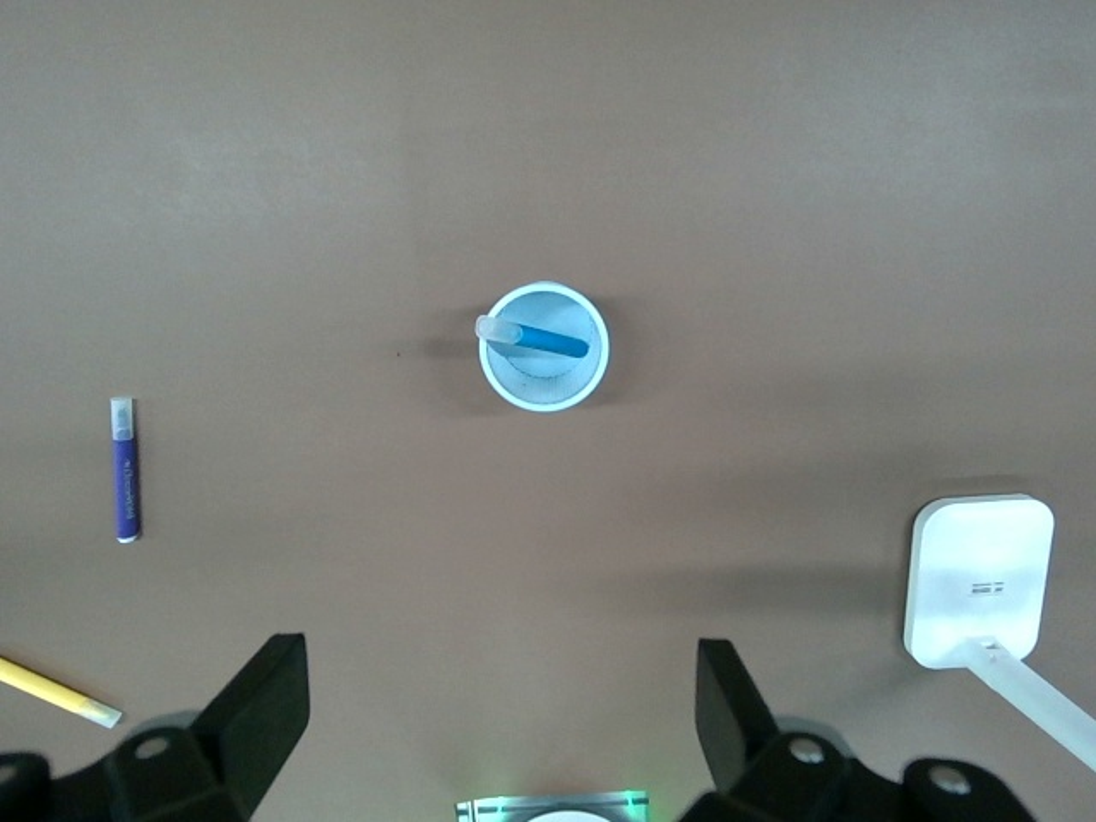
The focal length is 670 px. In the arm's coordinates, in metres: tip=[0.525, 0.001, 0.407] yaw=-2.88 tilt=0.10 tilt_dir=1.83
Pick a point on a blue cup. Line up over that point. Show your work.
Blue cup: at (543, 381)
Where the gripper would land: (532, 398)
Offset right in the image ≈ 0.008 m
Offset up in the image ≈ 0.001 m
Image right, in the arm's axes = (cos(yaw), sin(yaw)) = (cos(-2.88), sin(-2.88)) = (-0.966, -0.259)
Image up, in the arm's axes = (-sin(yaw), cos(yaw)) = (0.259, -0.966)
Move = offset right × image right + offset up × image up = 0.008 × (-0.966, -0.259) + 0.001 × (0.259, -0.966) = (-0.007, -0.003) m
Goal = tip + move = (0.525, 0.001) + (-0.007, -0.003) = (0.518, -0.002) m
Distance to move = √((-0.007)² + (-0.003)²) = 0.008 m
Lined up to begin with (within 0.02 m)? 0.008 < 0.02, so yes
